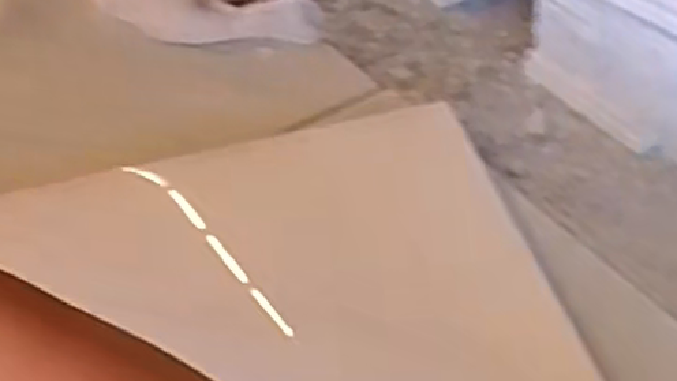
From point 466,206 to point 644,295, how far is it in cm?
10.5

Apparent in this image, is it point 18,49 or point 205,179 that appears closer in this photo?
point 205,179

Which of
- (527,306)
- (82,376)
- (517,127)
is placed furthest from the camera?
(517,127)

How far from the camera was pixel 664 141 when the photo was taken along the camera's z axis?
22.32 inches

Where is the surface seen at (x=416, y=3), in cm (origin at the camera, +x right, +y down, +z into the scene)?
(5.6, -13.2, 71.6)

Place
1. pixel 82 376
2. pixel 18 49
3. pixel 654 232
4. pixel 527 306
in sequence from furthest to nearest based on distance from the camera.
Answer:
pixel 18 49 > pixel 654 232 > pixel 527 306 > pixel 82 376

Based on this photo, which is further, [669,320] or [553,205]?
[553,205]

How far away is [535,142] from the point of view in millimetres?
588

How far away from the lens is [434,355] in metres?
0.455

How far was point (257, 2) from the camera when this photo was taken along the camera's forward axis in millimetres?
664

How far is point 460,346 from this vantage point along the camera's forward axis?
17.86 inches

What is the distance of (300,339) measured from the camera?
0.489m

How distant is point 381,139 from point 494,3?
186 mm

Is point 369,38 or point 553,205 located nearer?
point 553,205

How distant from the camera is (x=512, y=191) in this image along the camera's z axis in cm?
54.1

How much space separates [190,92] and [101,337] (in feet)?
1.258

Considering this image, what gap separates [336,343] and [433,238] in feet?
0.285

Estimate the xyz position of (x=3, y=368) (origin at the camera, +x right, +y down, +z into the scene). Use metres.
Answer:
(-0.096, 0.051, 0.274)

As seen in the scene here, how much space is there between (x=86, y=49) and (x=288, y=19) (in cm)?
14.5

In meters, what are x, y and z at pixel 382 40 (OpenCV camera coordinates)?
(0.030, -0.102, 0.689)

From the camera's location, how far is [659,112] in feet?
1.829

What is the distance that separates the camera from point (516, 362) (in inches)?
17.05

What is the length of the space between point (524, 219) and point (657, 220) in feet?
0.250
